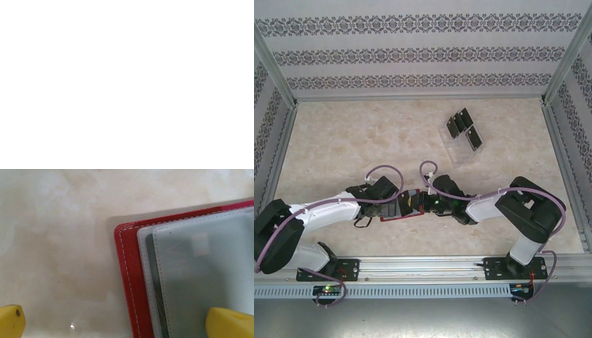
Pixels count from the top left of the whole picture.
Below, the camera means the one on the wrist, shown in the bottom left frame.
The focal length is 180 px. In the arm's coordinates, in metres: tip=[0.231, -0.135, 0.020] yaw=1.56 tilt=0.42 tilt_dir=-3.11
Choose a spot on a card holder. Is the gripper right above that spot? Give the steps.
Card holder: at (128, 289)
Where the gripper would land: (115, 307)
Gap right in the image ≈ 0.007 m
Gap up in the image ≈ 0.013 m
Image right, in the arm's axes = (cos(yaw), sin(yaw)) = (cos(1.56), sin(1.56)) = (0.011, 1.000)
Image up, in the arm's axes = (-sin(yaw), cos(yaw)) = (-1.000, 0.011)
Move = gap right · image right + gap up · image up = 0.007 · (0.011, 1.000) + 0.013 · (-1.000, 0.011) = (-0.013, 0.007) m
New position = tip + move = (0.231, -0.135) + (-0.013, 0.007) = (0.218, -0.128) m
Length of the move = √((-0.013)² + 0.007²) = 0.015 m
Lined up (within 0.02 m)? 0.015 < 0.02, so yes
